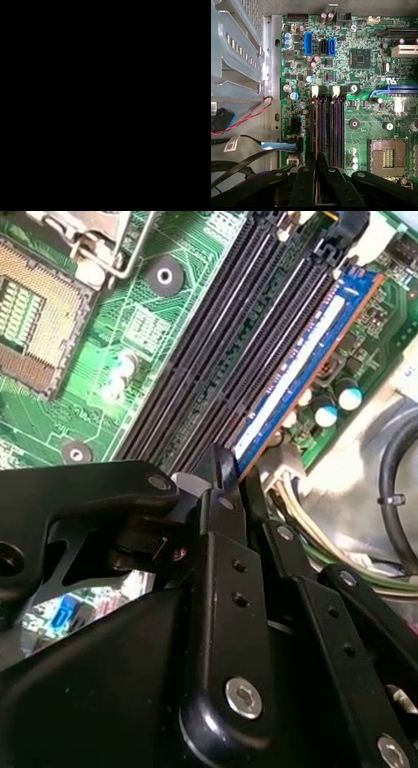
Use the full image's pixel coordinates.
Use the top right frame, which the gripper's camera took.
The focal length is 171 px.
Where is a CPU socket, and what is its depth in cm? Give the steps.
Location: (387, 157)
Edge pixels: (369, 157), (406, 157)
Size in pixels = 406 - 369 = 37 px
Real size ≈ 4.2 cm
Depth = focal length × real size / size in pixels = 171 × 4.2 / 37 = 19.4 cm
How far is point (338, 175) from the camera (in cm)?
10.7
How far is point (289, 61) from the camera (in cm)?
18.4
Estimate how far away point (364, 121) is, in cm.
18.8
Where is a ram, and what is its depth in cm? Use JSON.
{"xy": [315, 129], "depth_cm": 17.8}
